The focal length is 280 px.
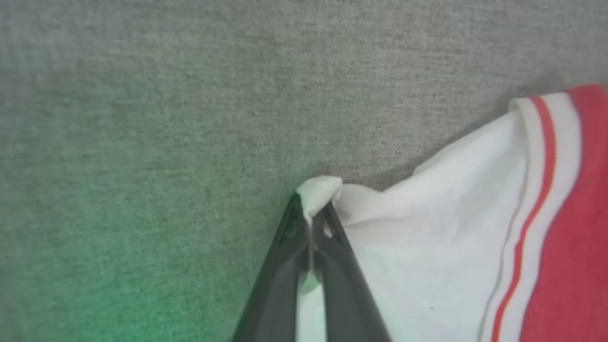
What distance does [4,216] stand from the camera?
0.078 m

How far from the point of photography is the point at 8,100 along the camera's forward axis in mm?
73

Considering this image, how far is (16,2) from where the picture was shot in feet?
0.223

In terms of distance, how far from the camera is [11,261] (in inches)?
3.01

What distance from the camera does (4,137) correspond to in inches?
2.84
